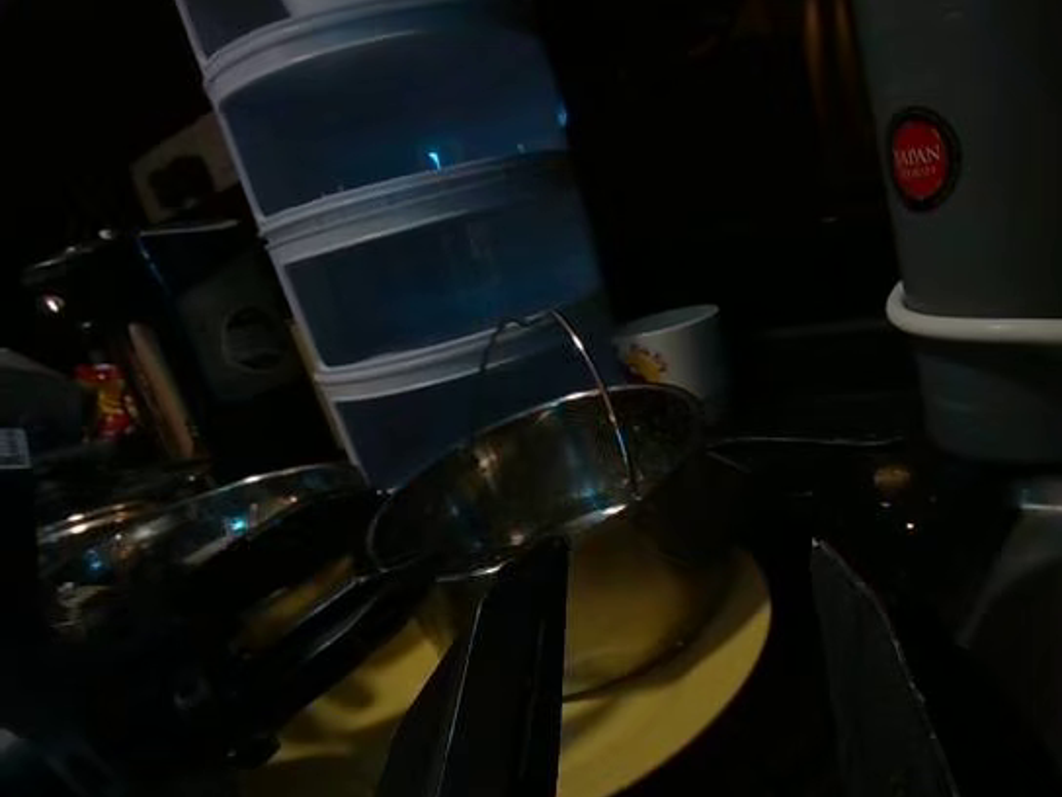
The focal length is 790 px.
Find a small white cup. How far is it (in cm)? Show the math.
Position in the image: (674, 348)
Opposite edges: (636, 374), (724, 360)
Apparent size = √((724 − 636)² + (374 − 360)²) = 89 px
True size ≈ 6.6 cm
Distance = focal length × true size / apparent size = 790 × 6.6 / 89 = 58.6 cm
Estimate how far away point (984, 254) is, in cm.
36.4
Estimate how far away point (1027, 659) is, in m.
0.360
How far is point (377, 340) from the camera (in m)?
0.548
